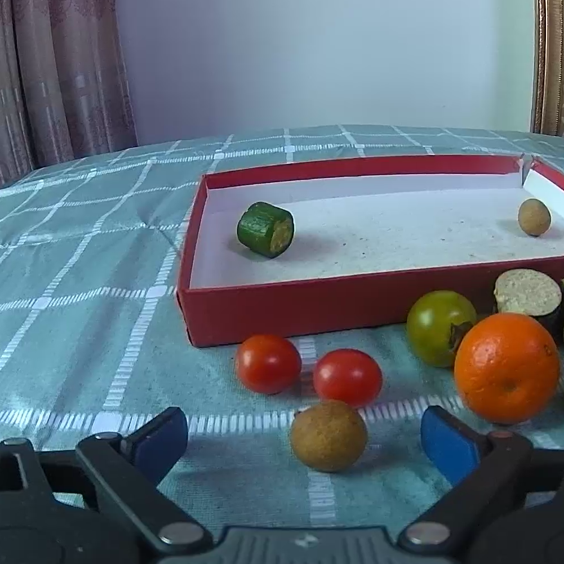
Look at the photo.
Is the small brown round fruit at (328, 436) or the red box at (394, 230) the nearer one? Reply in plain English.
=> The small brown round fruit, I think.
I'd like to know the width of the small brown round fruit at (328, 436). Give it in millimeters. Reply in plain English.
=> It measures about 26 mm.
